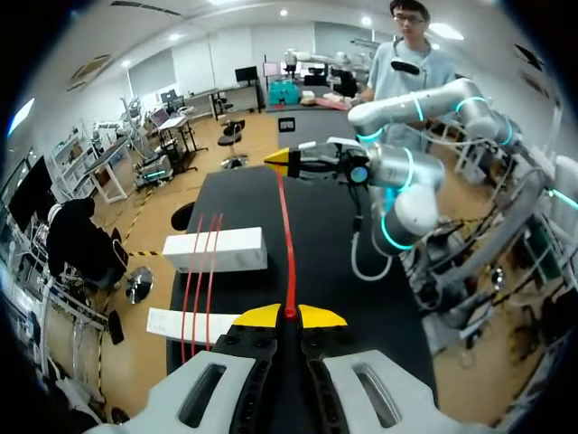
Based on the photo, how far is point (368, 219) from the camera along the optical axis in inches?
24.63

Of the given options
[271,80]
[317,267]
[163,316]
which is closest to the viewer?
[163,316]

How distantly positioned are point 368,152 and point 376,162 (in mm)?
30

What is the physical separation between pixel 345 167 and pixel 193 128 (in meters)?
4.587

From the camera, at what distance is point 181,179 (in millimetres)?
2246

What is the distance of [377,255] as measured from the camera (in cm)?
52.9

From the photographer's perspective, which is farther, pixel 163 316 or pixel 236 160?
pixel 236 160

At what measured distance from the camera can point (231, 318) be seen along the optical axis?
323 millimetres

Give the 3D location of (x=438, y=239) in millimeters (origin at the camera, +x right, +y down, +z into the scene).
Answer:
(997, 107, 1036)

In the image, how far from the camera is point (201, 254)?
43.1cm

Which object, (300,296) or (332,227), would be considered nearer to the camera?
(300,296)

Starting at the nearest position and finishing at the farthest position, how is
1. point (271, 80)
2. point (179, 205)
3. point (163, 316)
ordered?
point (163, 316)
point (179, 205)
point (271, 80)

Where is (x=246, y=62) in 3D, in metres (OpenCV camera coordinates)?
(-1.109, -3.782, 3.217)

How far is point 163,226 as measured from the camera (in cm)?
170.7

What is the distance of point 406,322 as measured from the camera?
38.5 cm

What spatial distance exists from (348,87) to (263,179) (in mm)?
3338

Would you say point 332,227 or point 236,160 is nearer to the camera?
point 332,227

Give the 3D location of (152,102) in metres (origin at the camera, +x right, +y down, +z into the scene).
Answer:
(-3.902, -3.347, 3.391)

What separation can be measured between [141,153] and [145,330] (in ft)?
7.542

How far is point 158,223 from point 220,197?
157.2cm

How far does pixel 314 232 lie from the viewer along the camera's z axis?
592mm

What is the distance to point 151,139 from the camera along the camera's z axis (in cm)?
373.5

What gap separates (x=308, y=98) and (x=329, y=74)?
2742 mm
